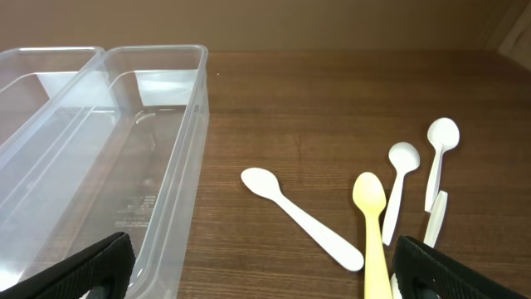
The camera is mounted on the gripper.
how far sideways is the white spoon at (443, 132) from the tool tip 23.7 centimetres right
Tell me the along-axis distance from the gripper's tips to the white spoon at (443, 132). about 26.1 centimetres
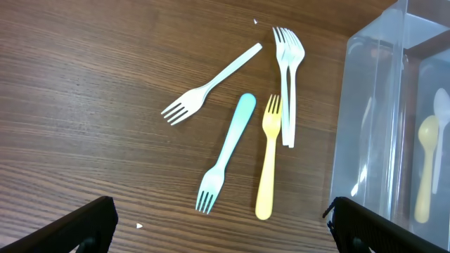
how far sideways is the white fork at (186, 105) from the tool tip 4.8 centimetres left
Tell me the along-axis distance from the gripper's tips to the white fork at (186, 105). about 19.6 centimetres
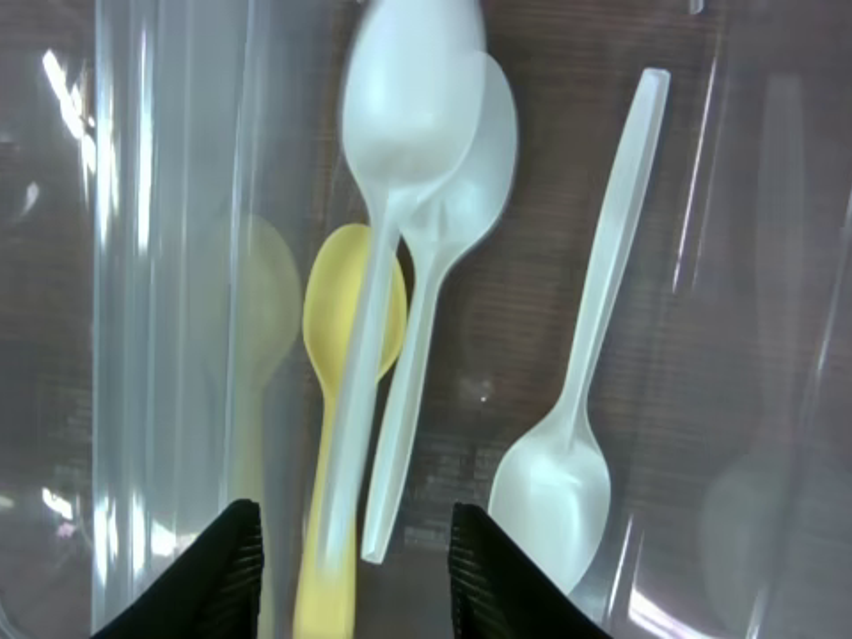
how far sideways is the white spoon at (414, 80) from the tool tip 1.7 centimetres right
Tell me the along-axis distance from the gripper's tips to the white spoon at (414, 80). about 11.0 centimetres
